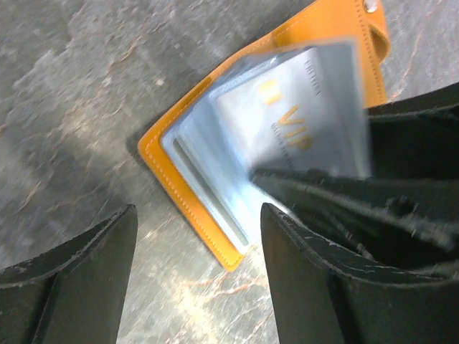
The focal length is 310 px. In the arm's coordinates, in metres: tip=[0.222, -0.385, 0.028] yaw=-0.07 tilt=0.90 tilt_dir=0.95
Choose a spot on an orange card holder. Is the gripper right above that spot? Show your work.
Orange card holder: at (333, 19)
Going straight down, the gripper lands at: (178, 204)
Offset right in the picture ~ 0.096 m
Offset up in the picture ~ 0.104 m
Picture right, in the arm's axes = (cos(yaw), sin(yaw)) = (cos(-0.07), sin(-0.07)) = (0.998, -0.070)
Picture up, in the arm's axes = (-sin(yaw), cos(yaw)) = (0.070, 0.998)
Move = offset right * picture right + offset up * picture up = 0.096 * (0.998, -0.070) + 0.104 * (0.070, 0.998) = (0.103, 0.097) m
Target = tip + move = (0.222, -0.385) + (0.103, 0.097) = (0.325, -0.288) m
Length of the move = sqrt(0.103**2 + 0.097**2) = 0.141 m
Lined up (within 0.02 m)? 0.141 >= 0.02, so no
